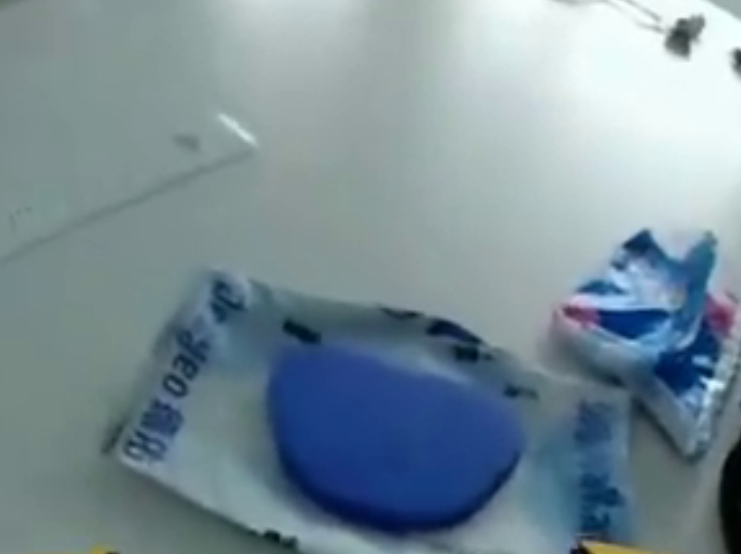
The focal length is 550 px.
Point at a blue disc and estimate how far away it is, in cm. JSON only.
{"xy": [395, 449], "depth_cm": 21.6}
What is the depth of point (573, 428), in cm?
22.7
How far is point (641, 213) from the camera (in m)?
0.353
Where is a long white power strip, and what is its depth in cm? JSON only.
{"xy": [182, 154], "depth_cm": 35.4}
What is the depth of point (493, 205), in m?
0.340
